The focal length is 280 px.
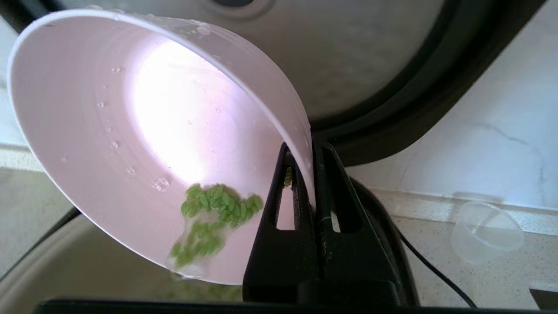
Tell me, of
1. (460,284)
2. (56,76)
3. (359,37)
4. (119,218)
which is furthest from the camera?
(460,284)

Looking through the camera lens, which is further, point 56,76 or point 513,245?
point 513,245

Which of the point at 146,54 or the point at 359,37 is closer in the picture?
the point at 146,54

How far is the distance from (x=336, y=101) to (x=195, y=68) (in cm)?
15.9

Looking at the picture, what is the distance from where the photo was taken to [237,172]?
192mm

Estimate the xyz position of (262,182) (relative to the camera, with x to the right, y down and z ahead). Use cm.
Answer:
(-1.1, 1.6, 18.9)

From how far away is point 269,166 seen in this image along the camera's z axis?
180 mm

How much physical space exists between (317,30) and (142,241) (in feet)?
0.704

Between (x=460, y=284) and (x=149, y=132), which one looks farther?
(x=460, y=284)

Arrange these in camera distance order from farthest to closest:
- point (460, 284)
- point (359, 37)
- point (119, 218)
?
1. point (460, 284)
2. point (359, 37)
3. point (119, 218)

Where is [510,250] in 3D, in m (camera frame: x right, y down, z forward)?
(0.308, 0.124, 0.370)

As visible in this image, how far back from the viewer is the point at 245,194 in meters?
0.197

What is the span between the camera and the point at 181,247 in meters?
0.189

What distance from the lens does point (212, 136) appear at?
18.2 centimetres

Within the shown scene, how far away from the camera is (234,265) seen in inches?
7.06

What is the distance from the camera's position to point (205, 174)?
19.9cm

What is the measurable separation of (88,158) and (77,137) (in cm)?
1.4

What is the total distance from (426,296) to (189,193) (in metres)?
0.332

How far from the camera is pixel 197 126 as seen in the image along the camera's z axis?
18.0cm

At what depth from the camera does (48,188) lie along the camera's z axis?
16.59 inches

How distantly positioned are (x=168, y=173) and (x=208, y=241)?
2.23 inches

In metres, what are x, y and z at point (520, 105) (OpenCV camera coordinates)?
(0.233, -0.050, 0.268)

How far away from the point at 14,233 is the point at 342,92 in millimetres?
441
